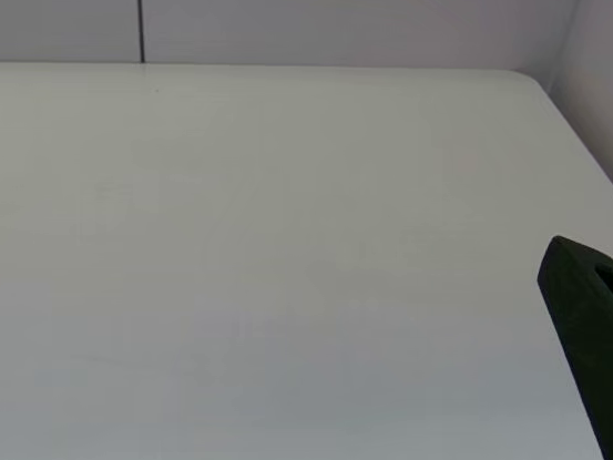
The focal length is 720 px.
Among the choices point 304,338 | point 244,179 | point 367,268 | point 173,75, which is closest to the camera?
point 304,338

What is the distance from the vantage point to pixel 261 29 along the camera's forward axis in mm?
665

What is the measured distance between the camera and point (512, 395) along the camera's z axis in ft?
1.24

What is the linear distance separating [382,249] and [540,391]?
136mm

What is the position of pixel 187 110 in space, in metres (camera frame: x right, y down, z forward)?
(-0.105, -0.103, 0.622)

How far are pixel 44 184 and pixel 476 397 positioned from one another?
1.080 ft

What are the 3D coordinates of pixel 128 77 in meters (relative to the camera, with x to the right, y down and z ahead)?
(-0.170, -0.144, 0.671)

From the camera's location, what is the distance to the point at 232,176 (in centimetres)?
53.6

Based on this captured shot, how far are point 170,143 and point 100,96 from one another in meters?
0.11

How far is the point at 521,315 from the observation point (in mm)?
430

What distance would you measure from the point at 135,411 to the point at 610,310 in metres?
0.28

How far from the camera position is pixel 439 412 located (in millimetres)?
361

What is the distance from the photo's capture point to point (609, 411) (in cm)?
10.7

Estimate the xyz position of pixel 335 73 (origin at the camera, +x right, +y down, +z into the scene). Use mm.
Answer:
(23, -147, 704)

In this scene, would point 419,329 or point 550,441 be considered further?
point 419,329

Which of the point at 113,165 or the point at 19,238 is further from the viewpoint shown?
the point at 113,165

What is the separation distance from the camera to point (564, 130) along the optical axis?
2.089ft

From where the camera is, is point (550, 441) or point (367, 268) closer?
point (550, 441)

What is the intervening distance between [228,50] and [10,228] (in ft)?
0.98

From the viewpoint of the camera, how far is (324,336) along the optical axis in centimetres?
39.9

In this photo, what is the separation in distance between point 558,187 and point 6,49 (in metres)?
0.49

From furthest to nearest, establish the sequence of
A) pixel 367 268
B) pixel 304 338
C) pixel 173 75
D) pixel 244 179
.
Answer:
pixel 173 75
pixel 244 179
pixel 367 268
pixel 304 338

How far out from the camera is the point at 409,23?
26.75 inches
